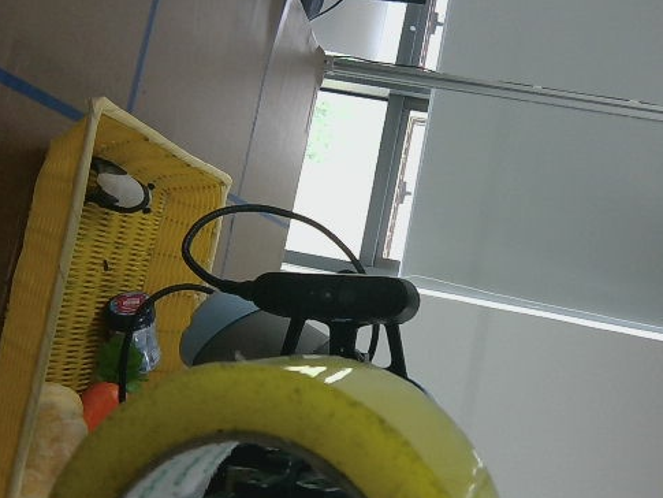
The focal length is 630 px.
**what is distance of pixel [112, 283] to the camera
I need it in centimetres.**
Roughly 67.9 centimetres

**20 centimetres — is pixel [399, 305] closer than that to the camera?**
No

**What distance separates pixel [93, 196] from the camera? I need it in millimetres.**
Roughly 578 millimetres

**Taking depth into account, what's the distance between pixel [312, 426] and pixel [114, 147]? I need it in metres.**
Roughly 0.489 metres

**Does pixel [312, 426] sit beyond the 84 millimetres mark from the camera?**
Yes

